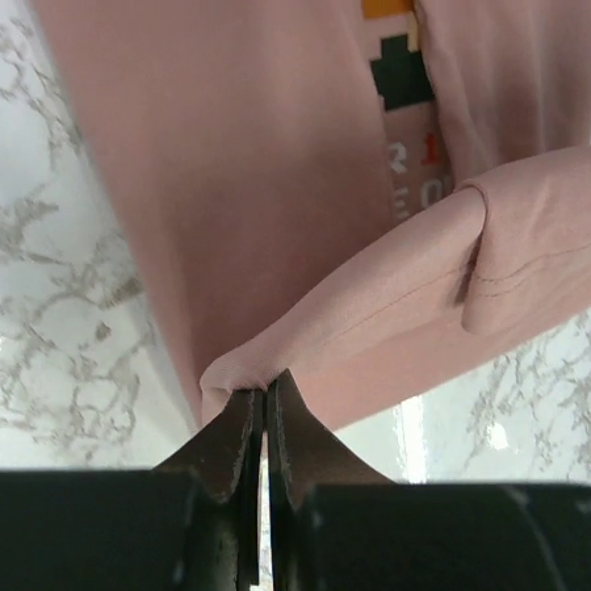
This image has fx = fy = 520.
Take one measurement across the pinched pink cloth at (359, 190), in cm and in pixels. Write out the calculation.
Physical span ≈ 16.8 cm
Endpoints: (359, 28), (359, 418)
Span in the image = 418 - 28 = 390 px
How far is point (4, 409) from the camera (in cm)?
20.1
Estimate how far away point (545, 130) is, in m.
0.25
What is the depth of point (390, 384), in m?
0.24
